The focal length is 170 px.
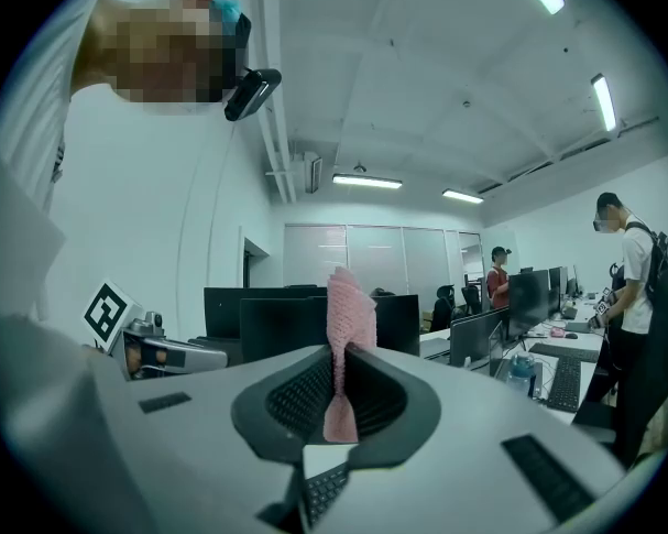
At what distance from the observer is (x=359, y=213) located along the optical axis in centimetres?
332.2

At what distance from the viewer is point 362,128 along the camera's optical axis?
2.261 meters

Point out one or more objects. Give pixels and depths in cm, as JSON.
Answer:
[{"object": "pink cloth", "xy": [347, 314], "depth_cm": 10.2}]

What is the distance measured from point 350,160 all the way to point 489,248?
438.0 cm

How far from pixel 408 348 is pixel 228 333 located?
72.9cm

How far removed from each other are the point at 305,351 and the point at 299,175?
3.220m

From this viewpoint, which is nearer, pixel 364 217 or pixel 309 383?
pixel 309 383

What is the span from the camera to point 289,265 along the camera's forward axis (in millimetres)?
3011

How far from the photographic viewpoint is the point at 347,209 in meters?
3.293

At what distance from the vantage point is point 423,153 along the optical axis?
105.86 inches

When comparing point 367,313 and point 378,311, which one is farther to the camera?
point 378,311

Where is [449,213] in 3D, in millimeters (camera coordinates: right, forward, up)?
(3008, 3701, 1399)

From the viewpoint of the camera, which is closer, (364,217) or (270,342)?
(270,342)

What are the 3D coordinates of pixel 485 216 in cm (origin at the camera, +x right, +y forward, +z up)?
(442.1, 371.8, 146.1)

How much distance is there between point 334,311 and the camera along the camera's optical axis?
0.104m

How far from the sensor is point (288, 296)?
66.7 cm

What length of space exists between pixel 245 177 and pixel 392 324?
217.4 cm

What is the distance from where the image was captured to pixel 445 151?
2519mm
